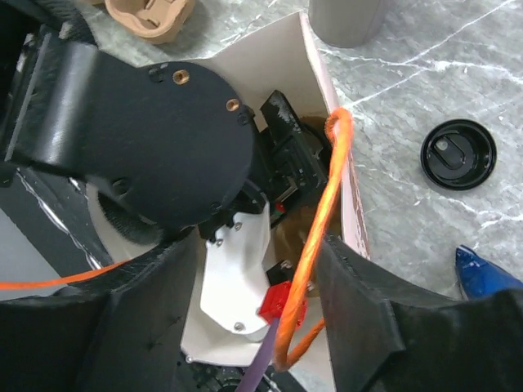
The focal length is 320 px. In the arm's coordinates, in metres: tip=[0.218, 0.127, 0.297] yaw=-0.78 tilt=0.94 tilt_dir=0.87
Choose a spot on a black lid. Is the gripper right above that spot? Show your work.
Black lid: at (458, 149)
Spot straight below the gripper: (268, 229)
Offset right in the image ~ 0.219 m
Offset up in the image ~ 0.094 m
Image right, in the arm's axes = (cos(yaw), sin(yaw)) = (cos(-0.78), sin(-0.78)) = (0.711, -0.703)
Image up, in the arm's axes = (-sin(yaw), cos(yaw)) = (0.703, 0.711)
Move = offset right * image right + offset up * image up = 0.219 * (0.711, -0.703) + 0.094 * (0.703, 0.711) = (0.222, -0.087) m
New position = tip + move = (0.218, 0.127) + (0.222, -0.087) = (0.440, 0.040) m
Distance to move = sqrt(0.222**2 + (-0.087)**2) = 0.238 m
Lined up (within 0.02 m)? 0.238 >= 0.02, so no
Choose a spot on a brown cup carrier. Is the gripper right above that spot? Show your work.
Brown cup carrier: at (155, 20)
Spot straight below the gripper: (268, 229)
Offset right in the image ~ -0.184 m
Offset up in the image ~ 0.280 m
Image right, in the arm's axes = (cos(yaw), sin(yaw)) = (cos(-0.78), sin(-0.78)) = (0.711, -0.703)
Image up, in the arm's axes = (-sin(yaw), cos(yaw)) = (0.703, 0.711)
Move = offset right * image right + offset up * image up = -0.184 * (0.711, -0.703) + 0.280 * (0.703, 0.711) = (0.066, 0.328) m
New position = tip + move = (0.218, 0.127) + (0.066, 0.328) = (0.284, 0.455) m
Distance to move = sqrt(0.066**2 + 0.328**2) = 0.335 m
Lined up (within 0.02 m)? 0.335 >= 0.02, so no
